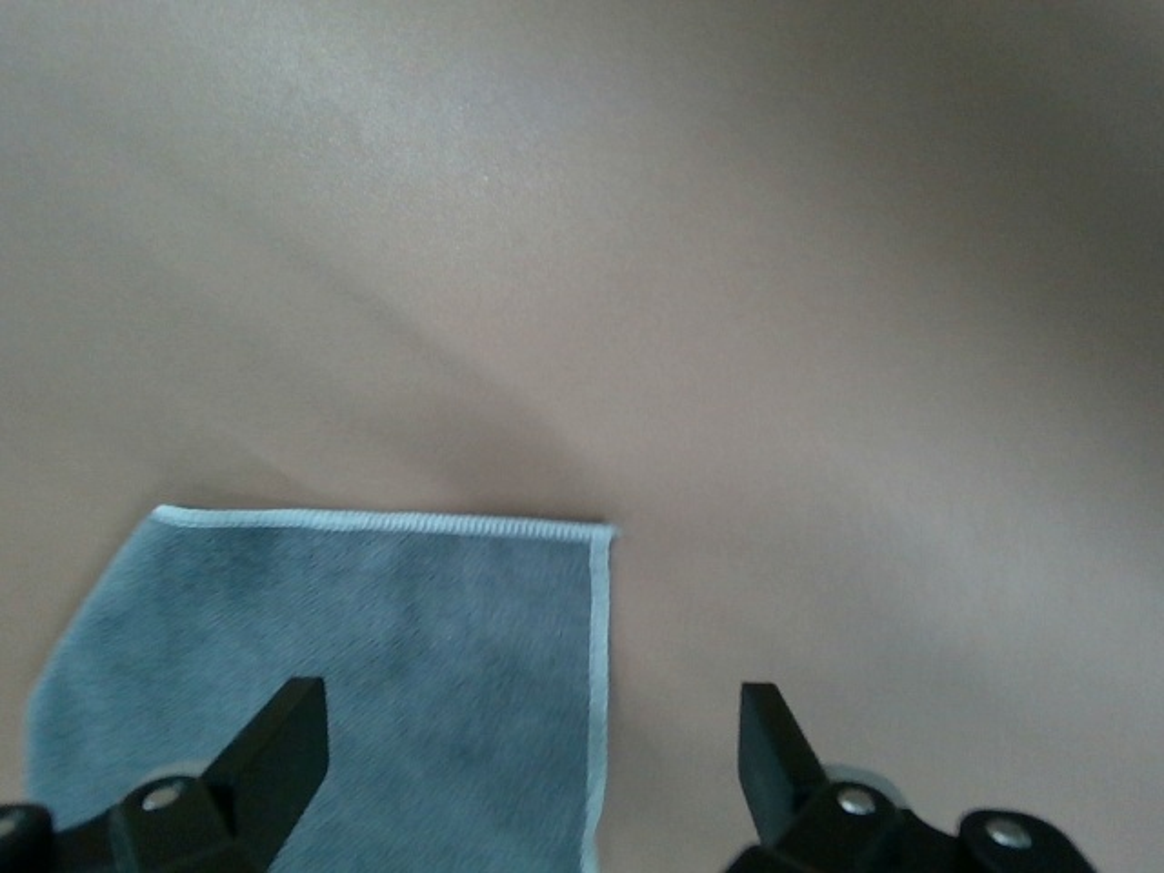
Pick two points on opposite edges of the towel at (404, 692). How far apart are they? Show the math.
Actual size ≈ 19.9 cm
Opposite edges: (39, 682), (606, 699)
Size in pixels = √((606 − 39)² + (699 − 682)²) = 567 px
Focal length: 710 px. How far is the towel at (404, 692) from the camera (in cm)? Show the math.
Depth = focal length × actual size ÷ size in pixels = 710 × 19.9 ÷ 567 = 24.9 cm
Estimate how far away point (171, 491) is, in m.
0.24
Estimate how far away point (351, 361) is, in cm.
23.6
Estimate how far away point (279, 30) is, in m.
0.22
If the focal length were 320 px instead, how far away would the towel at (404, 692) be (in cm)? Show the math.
Depth = focal length × actual size ÷ size in pixels = 320 × 19.9 ÷ 567 = 11.2 cm
